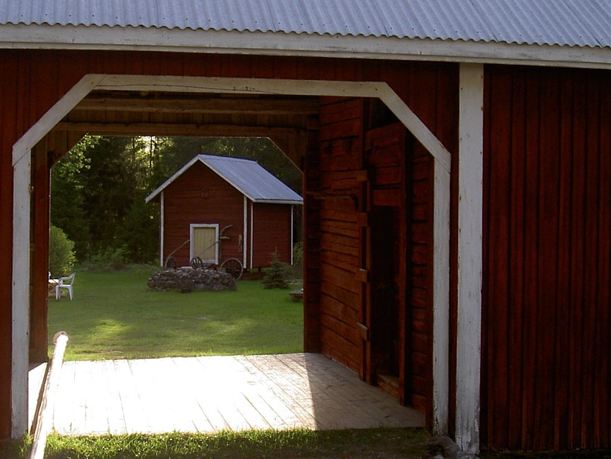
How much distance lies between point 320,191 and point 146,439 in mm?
5308

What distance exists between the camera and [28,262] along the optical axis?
657cm

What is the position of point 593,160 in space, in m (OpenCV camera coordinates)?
(2.25, -0.53, 7.41)

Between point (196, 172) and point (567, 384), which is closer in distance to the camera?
point (567, 384)

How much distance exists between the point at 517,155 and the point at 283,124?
533cm

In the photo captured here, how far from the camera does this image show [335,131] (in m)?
10.9

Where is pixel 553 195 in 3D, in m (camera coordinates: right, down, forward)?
(1.92, -0.26, 7.33)

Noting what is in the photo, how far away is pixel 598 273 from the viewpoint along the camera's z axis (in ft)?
24.3

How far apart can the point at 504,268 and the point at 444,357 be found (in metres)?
0.83

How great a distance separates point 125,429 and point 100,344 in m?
6.81

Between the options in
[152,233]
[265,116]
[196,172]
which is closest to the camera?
[265,116]

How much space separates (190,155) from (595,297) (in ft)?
145

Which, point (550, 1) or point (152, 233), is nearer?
point (550, 1)

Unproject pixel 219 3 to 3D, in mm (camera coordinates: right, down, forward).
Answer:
(-639, -1676, 6875)

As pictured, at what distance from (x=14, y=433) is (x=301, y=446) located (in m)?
2.16

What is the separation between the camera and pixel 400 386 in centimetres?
873

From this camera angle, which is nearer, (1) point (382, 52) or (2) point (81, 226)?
(1) point (382, 52)

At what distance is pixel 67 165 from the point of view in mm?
34138

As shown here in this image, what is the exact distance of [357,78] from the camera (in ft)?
23.2

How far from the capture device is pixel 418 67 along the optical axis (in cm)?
720

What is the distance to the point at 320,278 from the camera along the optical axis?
11907 mm

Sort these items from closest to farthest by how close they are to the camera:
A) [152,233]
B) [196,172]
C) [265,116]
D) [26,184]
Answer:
1. [26,184]
2. [265,116]
3. [196,172]
4. [152,233]

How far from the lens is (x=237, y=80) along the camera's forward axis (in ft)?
22.8
